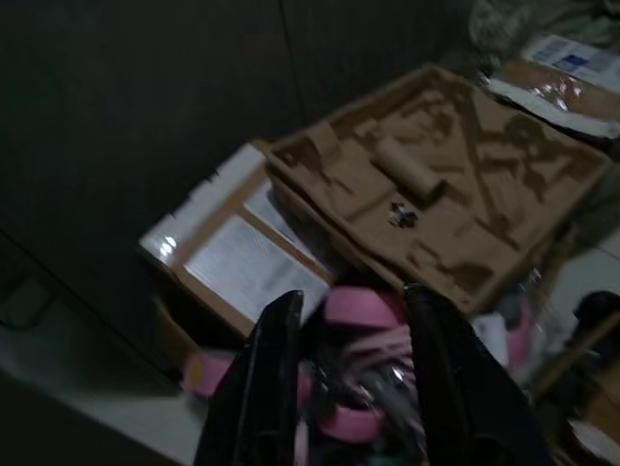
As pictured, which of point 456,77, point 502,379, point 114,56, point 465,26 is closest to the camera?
point 502,379

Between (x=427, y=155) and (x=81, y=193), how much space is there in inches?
16.83

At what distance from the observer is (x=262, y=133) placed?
656mm

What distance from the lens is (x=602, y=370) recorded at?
0.505m

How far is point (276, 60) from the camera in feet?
1.987

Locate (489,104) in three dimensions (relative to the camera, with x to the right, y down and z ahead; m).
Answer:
(0.266, -0.191, 0.660)

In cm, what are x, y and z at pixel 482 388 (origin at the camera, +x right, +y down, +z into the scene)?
(2.8, 2.5, 7.3)

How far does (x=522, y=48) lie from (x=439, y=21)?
16.4 cm

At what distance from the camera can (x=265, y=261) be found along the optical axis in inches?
21.73

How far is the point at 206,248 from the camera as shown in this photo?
0.541 metres

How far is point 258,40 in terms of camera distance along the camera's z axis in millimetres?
564

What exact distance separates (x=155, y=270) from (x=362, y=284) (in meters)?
0.247

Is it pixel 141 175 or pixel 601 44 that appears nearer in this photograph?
pixel 141 175

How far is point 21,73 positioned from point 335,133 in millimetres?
343

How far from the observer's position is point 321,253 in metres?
0.569

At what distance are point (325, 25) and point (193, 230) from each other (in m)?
0.350

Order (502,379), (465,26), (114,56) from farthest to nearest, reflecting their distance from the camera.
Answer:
(465,26) > (114,56) > (502,379)

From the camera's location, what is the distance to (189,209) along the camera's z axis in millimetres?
553

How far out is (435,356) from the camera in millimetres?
83

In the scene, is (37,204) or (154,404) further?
(154,404)

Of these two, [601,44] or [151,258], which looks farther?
[601,44]

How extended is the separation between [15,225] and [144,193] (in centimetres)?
14.3

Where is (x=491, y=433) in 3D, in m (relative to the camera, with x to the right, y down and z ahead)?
(0.026, 0.029, 0.065)
